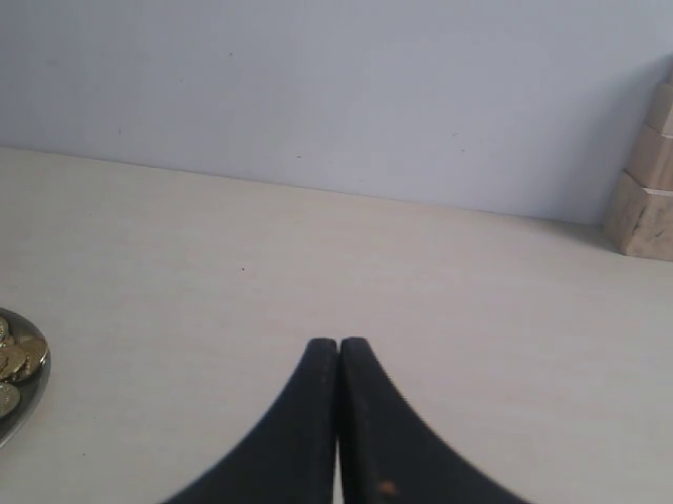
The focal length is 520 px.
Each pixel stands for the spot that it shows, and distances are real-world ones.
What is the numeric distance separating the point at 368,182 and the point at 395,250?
14.8 centimetres

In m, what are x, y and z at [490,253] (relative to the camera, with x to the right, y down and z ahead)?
(0.174, 0.026, 0.582)

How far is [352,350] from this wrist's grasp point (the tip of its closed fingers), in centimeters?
1.4

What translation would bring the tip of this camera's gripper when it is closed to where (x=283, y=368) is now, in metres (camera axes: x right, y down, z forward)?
(-0.041, 0.071, 0.274)

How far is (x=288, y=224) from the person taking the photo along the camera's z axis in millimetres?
601

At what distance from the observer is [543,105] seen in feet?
2.00

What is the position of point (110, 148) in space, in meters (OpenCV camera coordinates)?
(-0.312, -0.114, 0.728)

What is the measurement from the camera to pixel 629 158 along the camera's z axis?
622 mm

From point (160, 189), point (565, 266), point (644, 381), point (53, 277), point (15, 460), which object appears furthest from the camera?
point (160, 189)

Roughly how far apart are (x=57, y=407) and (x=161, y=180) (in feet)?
1.25

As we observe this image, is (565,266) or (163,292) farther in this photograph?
(565,266)

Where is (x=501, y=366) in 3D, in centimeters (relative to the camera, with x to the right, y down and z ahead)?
(13.4, 11.0, 42.0)

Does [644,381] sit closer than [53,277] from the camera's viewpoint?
Yes

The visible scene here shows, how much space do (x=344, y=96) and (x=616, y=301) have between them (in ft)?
1.24

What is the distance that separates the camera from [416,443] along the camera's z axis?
7.6cm

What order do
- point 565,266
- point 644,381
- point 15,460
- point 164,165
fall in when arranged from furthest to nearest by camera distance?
1. point 164,165
2. point 565,266
3. point 644,381
4. point 15,460

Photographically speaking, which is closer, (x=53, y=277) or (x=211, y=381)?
(x=211, y=381)

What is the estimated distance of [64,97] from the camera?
0.70 m

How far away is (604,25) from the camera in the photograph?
0.56 m

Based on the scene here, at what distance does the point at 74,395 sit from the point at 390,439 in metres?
0.34

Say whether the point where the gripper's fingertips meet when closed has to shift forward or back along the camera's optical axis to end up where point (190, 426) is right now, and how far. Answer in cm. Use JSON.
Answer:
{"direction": "forward", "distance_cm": 22.0}

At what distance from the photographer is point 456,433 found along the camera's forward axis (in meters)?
0.36

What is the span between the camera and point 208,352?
401mm

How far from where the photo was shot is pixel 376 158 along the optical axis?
0.67 meters

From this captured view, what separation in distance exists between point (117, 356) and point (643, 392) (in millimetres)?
405

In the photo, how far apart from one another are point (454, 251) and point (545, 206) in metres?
0.17

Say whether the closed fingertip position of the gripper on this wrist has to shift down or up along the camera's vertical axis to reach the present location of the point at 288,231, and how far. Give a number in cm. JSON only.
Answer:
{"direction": "up", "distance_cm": 3.3}
